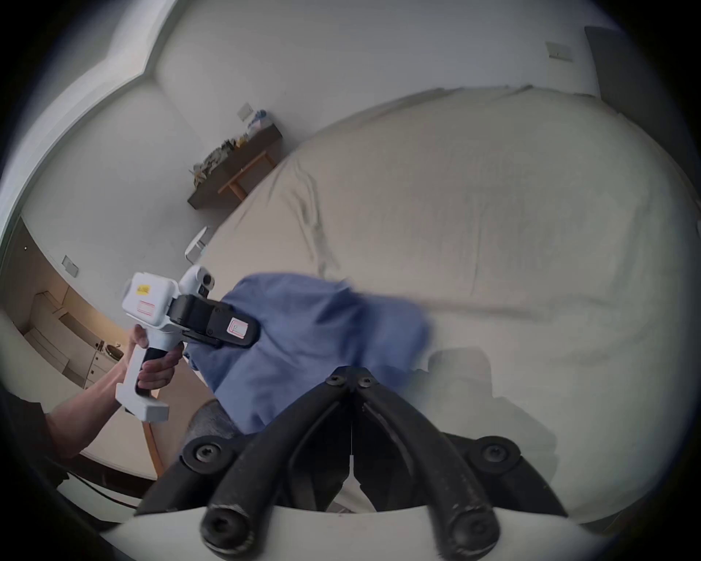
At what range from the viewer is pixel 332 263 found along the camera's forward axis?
0.29 meters

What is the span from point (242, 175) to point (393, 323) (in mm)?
1308

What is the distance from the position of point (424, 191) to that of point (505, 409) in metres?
0.30

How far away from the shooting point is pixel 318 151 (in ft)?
2.58

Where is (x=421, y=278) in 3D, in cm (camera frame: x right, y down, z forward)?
(7.6, -0.3, 21.4)

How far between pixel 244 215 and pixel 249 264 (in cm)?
39.6

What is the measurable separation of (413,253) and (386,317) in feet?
0.32

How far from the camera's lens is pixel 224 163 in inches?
40.78

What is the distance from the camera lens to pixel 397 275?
9.07 inches

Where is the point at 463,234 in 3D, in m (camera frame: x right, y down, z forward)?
(0.133, -0.055, 0.218)

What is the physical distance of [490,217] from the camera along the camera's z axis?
0.21 metres

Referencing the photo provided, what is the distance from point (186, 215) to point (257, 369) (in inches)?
86.37

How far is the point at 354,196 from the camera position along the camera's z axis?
0.38 meters

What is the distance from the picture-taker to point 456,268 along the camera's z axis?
7.87 inches

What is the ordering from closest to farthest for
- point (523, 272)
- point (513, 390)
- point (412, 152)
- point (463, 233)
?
point (513, 390) < point (523, 272) < point (463, 233) < point (412, 152)

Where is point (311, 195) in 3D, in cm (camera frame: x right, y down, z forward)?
(-9.5, -21.1, 48.1)

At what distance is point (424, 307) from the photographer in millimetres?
194

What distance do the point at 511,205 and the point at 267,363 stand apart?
0.34 metres

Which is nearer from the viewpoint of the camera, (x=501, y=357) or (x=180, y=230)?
(x=501, y=357)

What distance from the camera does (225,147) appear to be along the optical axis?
1358 millimetres

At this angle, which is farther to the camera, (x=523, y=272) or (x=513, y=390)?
(x=523, y=272)

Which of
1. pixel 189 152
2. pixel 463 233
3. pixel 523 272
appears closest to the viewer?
pixel 523 272

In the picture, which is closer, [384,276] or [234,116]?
[384,276]
